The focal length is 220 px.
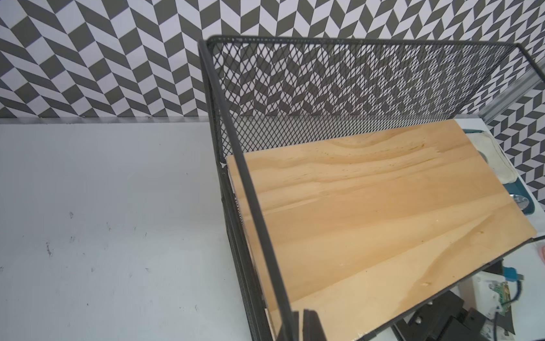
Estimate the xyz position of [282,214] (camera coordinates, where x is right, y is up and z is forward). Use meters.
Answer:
(0.009, -0.033, 0.168)

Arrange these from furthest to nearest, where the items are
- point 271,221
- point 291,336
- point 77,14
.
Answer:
point 77,14
point 271,221
point 291,336

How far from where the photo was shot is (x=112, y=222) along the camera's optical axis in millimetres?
305

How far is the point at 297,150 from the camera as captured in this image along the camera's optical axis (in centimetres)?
20.1

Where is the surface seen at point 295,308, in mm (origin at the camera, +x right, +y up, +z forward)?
(15, -87, 139)

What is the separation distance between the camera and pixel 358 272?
0.154 metres

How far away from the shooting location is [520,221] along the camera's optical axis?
0.662ft

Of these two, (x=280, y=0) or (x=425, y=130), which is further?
(x=280, y=0)

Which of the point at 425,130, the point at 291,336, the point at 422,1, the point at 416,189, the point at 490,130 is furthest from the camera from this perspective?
the point at 490,130

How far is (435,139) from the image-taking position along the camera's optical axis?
0.794 feet

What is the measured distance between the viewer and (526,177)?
0.566 m

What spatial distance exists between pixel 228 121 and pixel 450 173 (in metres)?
0.235

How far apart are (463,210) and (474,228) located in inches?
0.68

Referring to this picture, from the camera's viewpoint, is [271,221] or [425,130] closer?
[271,221]

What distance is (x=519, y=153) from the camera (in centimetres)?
58.0

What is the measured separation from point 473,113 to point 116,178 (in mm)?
949

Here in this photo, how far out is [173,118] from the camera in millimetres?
428

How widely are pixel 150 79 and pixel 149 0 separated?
0.107 m

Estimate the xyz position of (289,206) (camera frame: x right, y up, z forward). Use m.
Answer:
(0.015, -0.028, 0.172)

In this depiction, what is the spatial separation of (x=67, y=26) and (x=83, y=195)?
0.667ft

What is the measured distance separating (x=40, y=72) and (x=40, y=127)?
0.268 feet

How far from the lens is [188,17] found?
322 mm

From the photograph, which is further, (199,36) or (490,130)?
(490,130)
